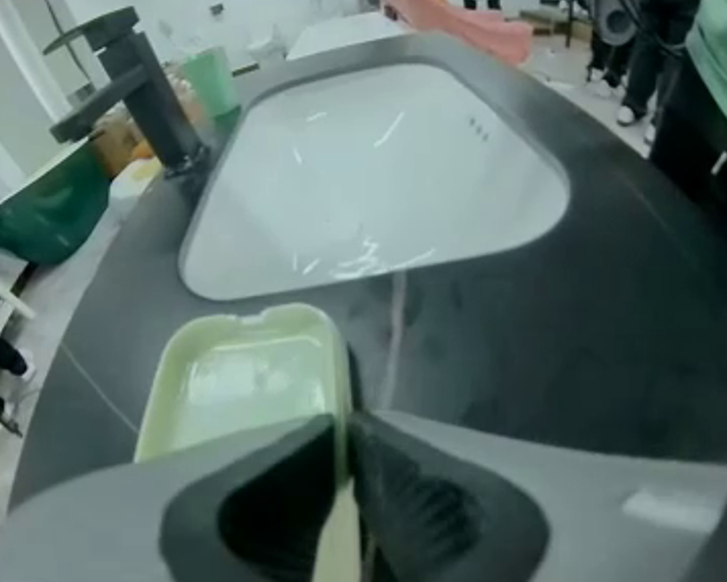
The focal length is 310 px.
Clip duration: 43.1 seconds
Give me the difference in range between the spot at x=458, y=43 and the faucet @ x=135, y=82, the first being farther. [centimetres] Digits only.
24.5

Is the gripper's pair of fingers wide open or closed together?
Closed together

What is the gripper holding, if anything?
It is holding a pale green plastic item by its thin handle or edge.

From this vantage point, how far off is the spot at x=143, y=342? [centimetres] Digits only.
16.3

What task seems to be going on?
Handling a pale green item by a sink

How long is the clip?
43.1 seconds

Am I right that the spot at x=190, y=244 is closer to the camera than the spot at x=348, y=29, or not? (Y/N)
Y

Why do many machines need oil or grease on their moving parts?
Oil or grease reduces friction and wear between the moving parts.

